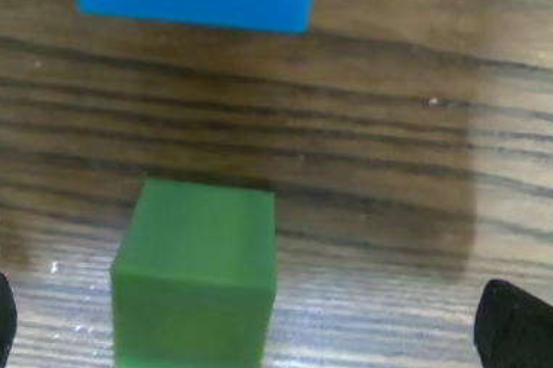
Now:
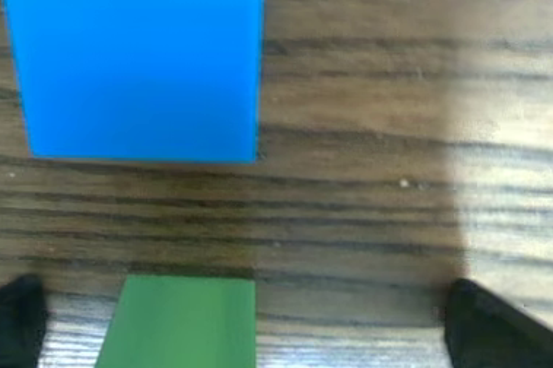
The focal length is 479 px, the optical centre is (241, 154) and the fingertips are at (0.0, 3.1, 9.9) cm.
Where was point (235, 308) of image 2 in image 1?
[254, 215]
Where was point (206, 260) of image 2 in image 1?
[227, 169]
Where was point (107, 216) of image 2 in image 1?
[130, 116]
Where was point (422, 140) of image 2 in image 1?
[457, 56]
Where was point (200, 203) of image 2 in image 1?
[227, 108]
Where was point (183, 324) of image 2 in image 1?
[203, 225]
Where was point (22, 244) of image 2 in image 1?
[43, 140]
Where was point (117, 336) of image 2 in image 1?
[139, 230]
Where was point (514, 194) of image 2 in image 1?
[542, 120]
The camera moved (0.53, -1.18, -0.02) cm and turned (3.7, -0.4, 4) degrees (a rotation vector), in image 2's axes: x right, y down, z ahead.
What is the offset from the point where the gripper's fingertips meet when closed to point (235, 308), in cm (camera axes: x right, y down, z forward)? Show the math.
Same point in image 1: (254, 215)
Lens distortion: small
With the camera's turn undone = (254, 215) rotated by (-3.7, 0.4, -4) degrees = (263, 246)
Shift in y = 246 - 308 = -62 px
Pixels from centre = 246 - 154 = 92 px
Depth = (focal length × move down - pixels from centre × move ahead) / shift = (479 × (-1.18) - 92 × (-0.02)) / (-62) = (-565.22 - (-1.84)) / (-62) = -563.38 / (-62) = 9.1 cm
Right of the camera = (x - centre x) × depth / focal length = (235 - 241) × 9.1 / 479 = -0.1 cm
Down from the camera = (y - centre y) × depth / focal length = (308 - 154) × 9.1 / 479 = 2.9 cm
Offset = (right, down, depth) - fingertips = (-0.1, 2.9, 9.1) - (0.0, 3.1, 9.9) = (-0.1, -0.2, -0.8) cm
Between the fingers? yes
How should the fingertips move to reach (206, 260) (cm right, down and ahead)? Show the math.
Same point in image 1: (227, 169)
Lens distortion: small
With the camera's turn undone = (227, 169) rotated by (-3.7, 0.4, -4) degrees = (232, 201)
Shift in y = 201 - 260 = -59 px
Pixels from centre = 201 - 154 = 47 px
Depth = (focal length × move down - pixels from centre × move ahead) / shift = (479 × (-1.18) - 47 × (-0.02)) / (-59) = (-565.22 - (-0.94)) / (-59) = -564.28 / (-59) = 9.6 cm
Right of the camera = (x - centre x) × depth / focal length = (206 - 241) × 9.6 / 479 = -0.7 cm
Down from the camera = (y - centre y) × depth / focal length = (260 - 154) × 9.6 / 479 = 2.1 cm
Offset = (right, down, depth) - fingertips = (-0.7, 2.1, 9.6) - (0.0, 3.1, 9.9) = (-0.7, -1.0, -0.3) cm
Between the fingers? yes
